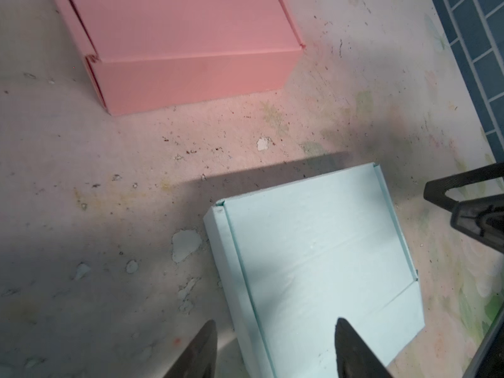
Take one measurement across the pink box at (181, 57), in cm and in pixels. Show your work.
Actual size ≈ 14.7 cm
Edge pixels: (82, 57), (299, 57)
Apparent size = 299 - 82 = 217 px
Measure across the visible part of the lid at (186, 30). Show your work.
Actual size ≈ 13.8 cm
Edge pixels: (86, 30), (293, 30)
Apparent size = 293 - 86 = 207 px
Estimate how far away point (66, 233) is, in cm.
11.9
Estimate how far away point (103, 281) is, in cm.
12.2
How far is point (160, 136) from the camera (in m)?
0.151
